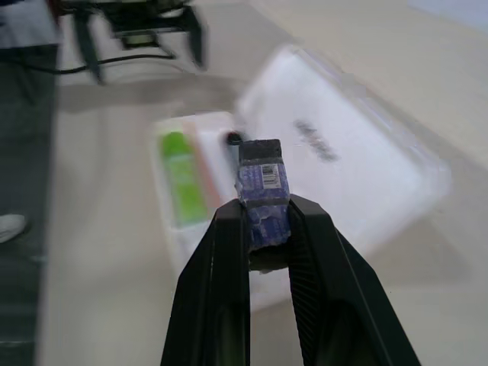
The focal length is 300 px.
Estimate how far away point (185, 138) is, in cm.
30.3
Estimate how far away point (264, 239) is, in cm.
8.1
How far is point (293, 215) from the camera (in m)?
0.081
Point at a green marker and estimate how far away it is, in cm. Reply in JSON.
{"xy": [175, 149], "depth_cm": 29.1}
